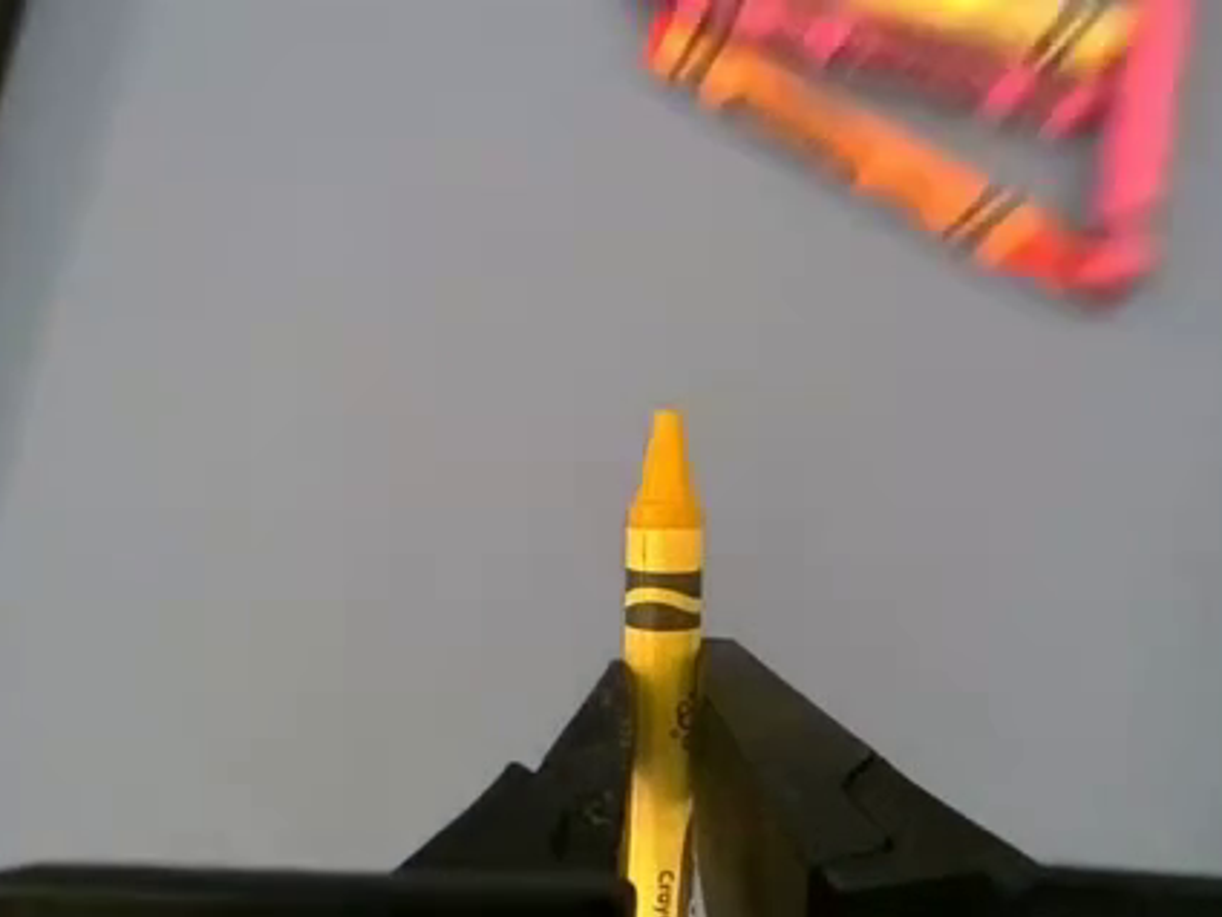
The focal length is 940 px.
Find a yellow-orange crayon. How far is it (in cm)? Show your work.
Location: (978, 214)
Opposite edges: (846, 182), (882, 119)
Apparent span = √((882 − 846)² + (182 − 119)²) = 73 px
Actual span ≈ 1.3 cm
Distance from the camera = focal length × actual span / apparent span = 940 × 1.3 / 73 = 16.7 cm
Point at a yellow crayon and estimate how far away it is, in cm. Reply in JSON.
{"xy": [658, 673], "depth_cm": 9.5}
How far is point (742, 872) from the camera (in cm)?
7.1
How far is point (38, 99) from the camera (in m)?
0.200
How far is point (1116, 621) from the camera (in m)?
0.167
